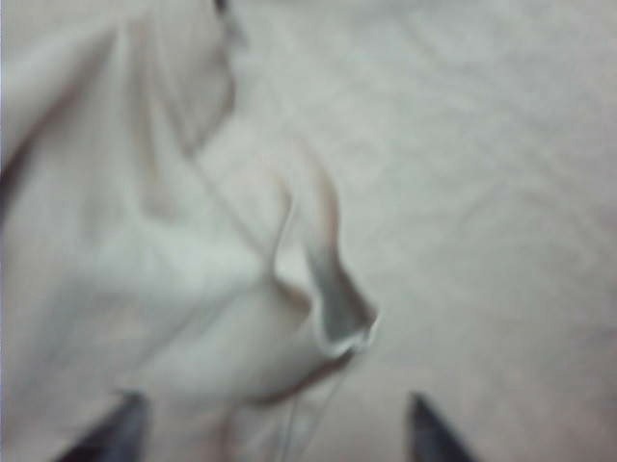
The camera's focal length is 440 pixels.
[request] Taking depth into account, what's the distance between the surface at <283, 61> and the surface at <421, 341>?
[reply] approximately 122mm
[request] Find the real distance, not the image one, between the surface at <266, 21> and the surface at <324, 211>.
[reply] approximately 75mm
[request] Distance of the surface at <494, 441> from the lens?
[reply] approximately 181mm
